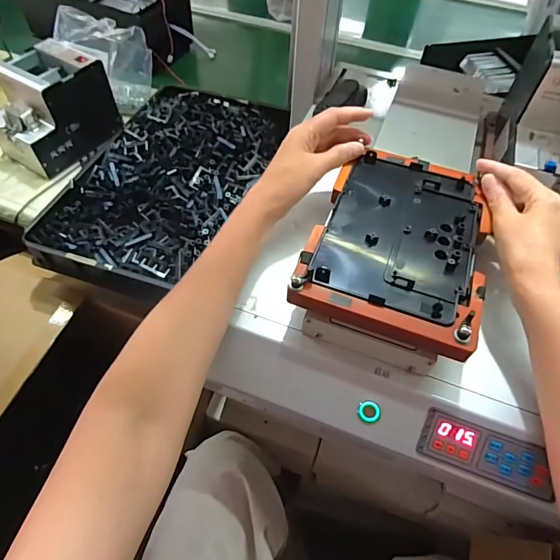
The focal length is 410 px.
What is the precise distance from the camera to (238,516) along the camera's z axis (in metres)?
0.503

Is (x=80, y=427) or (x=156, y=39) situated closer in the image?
(x=80, y=427)

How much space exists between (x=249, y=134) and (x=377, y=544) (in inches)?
34.22

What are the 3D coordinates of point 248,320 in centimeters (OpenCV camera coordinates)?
(-3.1, 3.9, 40.2)

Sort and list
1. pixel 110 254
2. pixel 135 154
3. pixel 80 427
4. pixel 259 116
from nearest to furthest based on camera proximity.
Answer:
pixel 80 427
pixel 110 254
pixel 135 154
pixel 259 116

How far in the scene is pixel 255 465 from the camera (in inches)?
22.66

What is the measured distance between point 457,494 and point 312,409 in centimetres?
40.2

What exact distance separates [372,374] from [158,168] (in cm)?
48.3

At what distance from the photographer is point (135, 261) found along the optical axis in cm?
58.2

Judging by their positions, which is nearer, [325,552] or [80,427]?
[80,427]

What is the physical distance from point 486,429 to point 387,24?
1.486m

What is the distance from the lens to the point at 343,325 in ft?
1.222

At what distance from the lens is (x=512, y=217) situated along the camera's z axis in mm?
376

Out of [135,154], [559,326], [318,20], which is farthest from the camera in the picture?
[135,154]

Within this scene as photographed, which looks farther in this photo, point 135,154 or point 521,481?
point 135,154

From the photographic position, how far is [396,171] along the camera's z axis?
0.447m

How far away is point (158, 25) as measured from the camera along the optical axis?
36.06 inches

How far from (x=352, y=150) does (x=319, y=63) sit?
0.727ft

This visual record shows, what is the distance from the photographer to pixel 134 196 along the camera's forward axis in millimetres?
652

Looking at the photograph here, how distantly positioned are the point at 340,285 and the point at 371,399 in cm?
11.1

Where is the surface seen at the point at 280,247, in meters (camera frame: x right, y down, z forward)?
(0.000, -0.037, 0.465)

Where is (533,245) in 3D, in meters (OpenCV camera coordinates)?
(0.220, -0.030, 0.354)

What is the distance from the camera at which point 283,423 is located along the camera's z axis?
68.3cm
